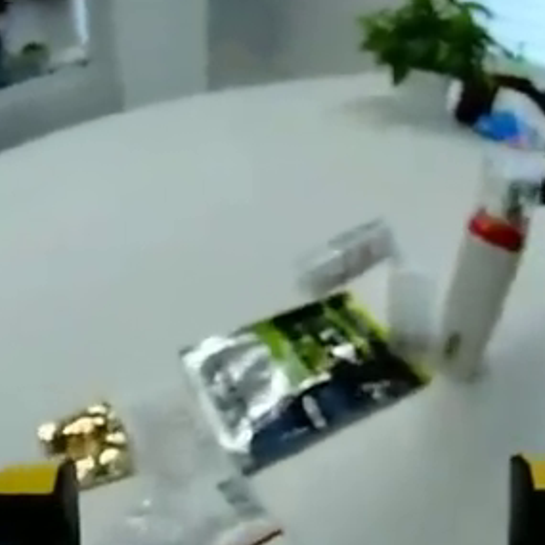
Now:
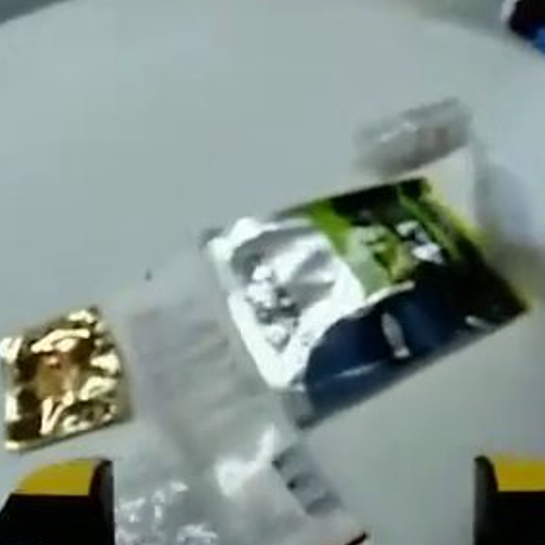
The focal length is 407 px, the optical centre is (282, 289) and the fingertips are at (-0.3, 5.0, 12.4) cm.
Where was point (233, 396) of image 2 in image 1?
[200, 455]
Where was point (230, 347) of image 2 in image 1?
[197, 424]
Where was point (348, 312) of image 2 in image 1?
[281, 399]
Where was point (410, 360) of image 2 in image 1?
[326, 428]
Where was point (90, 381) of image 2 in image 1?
[106, 451]
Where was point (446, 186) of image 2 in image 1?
[366, 294]
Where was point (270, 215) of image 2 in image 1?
[228, 333]
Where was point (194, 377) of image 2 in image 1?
[174, 445]
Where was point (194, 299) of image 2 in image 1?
[171, 395]
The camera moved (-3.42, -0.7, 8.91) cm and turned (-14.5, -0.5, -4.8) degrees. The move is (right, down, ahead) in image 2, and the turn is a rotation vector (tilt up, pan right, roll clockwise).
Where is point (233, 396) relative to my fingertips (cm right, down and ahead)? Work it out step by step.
In image 1: (200, 455)
Lens distortion: too large to triangulate
Depth ~ 14.6 cm
Right of the camera ~ -1.8 cm
Down from the camera ~ 4.0 cm
Offset = (right, down, depth) - fingertips = (-1.8, 4.0, 14.6) - (-0.3, 5.0, 12.4) = (-1.5, -1.0, 2.2) cm
Between the fingers? no
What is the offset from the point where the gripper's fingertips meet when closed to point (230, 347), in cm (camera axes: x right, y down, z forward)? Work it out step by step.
In image 1: (197, 424)
Lens distortion: too large to triangulate
Depth ~ 16.6 cm
Right of the camera = (x - centre x) * depth / focal length = (230 - 282) * 16.6 / 407 = -2.1 cm
Down from the camera = (y - centre y) * depth / focal length = (347 - 289) * 16.6 / 407 = 2.4 cm
Offset = (right, down, depth) - fingertips = (-2.1, 2.4, 16.6) - (-0.3, 5.0, 12.4) = (-1.8, -2.6, 4.2) cm
Between the fingers? no
